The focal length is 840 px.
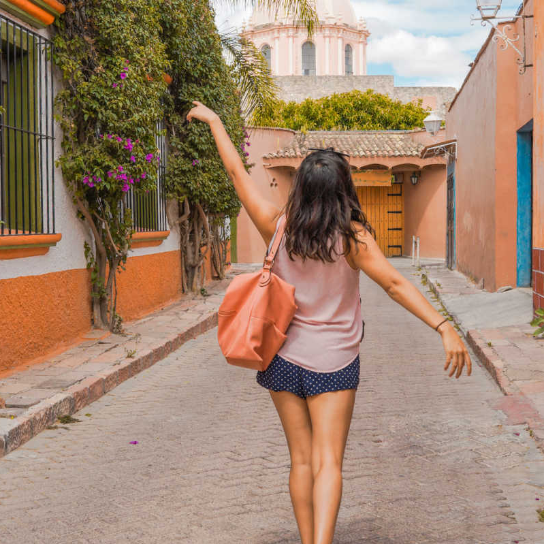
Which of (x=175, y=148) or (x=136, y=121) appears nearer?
(x=136, y=121)

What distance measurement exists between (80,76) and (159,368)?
11.0ft

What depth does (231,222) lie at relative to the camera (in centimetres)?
2560

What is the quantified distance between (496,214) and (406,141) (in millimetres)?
18253

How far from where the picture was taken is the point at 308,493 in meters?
3.24

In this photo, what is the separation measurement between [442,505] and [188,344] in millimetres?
6625

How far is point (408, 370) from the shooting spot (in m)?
8.62

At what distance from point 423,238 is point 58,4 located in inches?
909

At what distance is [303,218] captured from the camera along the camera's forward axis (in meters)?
3.21

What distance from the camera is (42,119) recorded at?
8.88 m

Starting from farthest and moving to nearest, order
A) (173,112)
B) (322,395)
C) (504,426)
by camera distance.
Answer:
(173,112) → (504,426) → (322,395)

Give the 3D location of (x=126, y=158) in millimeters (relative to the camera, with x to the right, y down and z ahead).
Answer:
(-1662, -1289, 9527)

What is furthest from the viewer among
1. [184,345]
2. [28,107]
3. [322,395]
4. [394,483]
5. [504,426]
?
[184,345]

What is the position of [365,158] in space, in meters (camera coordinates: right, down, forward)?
(3.41, -4.13, 30.68)

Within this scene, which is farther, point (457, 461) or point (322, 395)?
point (457, 461)

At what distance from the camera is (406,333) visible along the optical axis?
11.4 m

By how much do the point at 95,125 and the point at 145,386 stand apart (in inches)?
129

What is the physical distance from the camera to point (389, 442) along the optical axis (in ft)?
19.0

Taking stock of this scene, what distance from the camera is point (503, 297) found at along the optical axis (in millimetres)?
13366

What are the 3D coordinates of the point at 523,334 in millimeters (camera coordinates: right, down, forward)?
(2923, 726, 10007)

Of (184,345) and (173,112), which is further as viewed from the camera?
(173,112)

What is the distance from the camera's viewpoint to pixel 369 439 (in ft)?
19.1

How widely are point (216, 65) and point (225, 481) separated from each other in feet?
36.1
